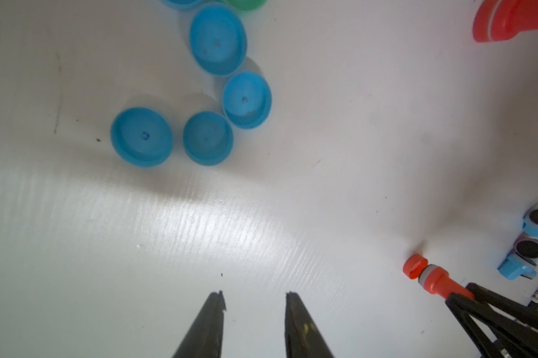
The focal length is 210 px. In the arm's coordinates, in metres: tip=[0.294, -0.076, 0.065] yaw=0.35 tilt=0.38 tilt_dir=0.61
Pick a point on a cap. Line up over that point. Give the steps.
Cap: pixel (140, 133)
Where the gripper would land: (225, 235)
Offset right in the image ≈ -0.038 m
Offset up in the image ≈ 0.065 m
Image right, in the arm's axes = (cos(yaw), sin(yaw)) = (cos(0.35), sin(0.35)) = (0.939, 0.343)
Image up, in the arm's axes = (-sin(yaw), cos(yaw)) = (-0.343, 0.939)
Move = offset right × image right + offset up × image up = -0.038 × (0.939, 0.343) + 0.065 × (-0.343, 0.939) = (-0.058, 0.048) m
Target = tip + move = (0.294, -0.076) + (-0.058, 0.048) = (0.236, -0.028) m
Distance to move = √((-0.058)² + 0.048²) = 0.075 m
Lined up before the move (within 0.02 m)? 0.075 ≥ 0.02, so no
